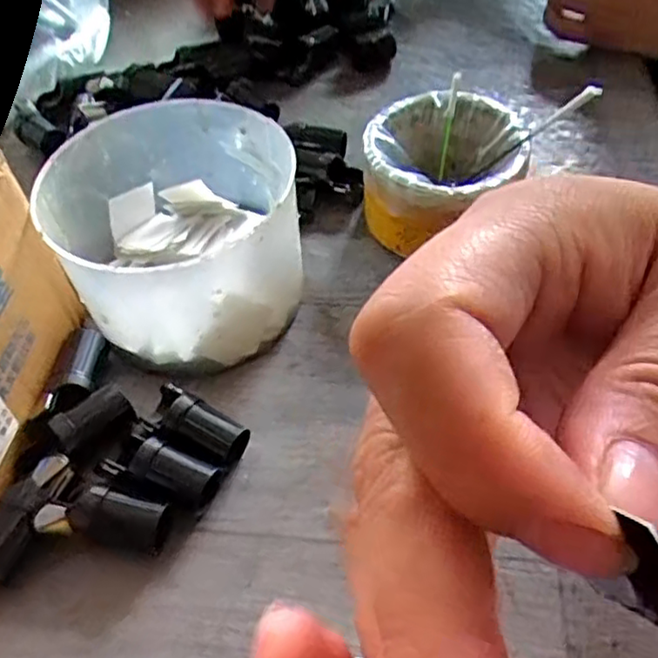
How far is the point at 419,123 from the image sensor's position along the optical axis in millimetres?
377

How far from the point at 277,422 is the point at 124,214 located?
0.491ft

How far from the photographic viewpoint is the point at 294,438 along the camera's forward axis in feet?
0.99

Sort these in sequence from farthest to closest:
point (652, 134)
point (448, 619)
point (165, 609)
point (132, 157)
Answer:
1. point (652, 134)
2. point (132, 157)
3. point (165, 609)
4. point (448, 619)

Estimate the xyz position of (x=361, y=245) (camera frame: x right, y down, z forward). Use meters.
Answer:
(0.018, -0.047, 0.369)

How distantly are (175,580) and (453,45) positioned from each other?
41.0 cm

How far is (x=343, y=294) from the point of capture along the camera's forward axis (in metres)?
0.35

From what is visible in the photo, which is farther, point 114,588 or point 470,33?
point 470,33

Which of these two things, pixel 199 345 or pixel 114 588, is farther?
pixel 199 345

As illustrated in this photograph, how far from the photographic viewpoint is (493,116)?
14.32 inches

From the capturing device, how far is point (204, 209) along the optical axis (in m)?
0.36

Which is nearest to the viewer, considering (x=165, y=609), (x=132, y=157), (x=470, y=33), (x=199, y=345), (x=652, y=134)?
(x=165, y=609)

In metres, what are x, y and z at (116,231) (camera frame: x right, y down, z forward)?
(-0.119, -0.054, 0.368)

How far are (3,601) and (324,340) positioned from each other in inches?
6.95

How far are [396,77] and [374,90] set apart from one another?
0.083 feet

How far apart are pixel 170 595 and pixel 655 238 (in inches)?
8.73

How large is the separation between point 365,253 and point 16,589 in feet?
0.75

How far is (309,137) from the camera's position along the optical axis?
407 millimetres

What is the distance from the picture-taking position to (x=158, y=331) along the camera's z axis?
297 mm

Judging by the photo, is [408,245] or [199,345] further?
[408,245]

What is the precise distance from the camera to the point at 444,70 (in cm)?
47.6

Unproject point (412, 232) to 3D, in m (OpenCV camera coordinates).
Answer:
(0.043, -0.050, 0.345)

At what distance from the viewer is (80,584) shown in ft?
0.87
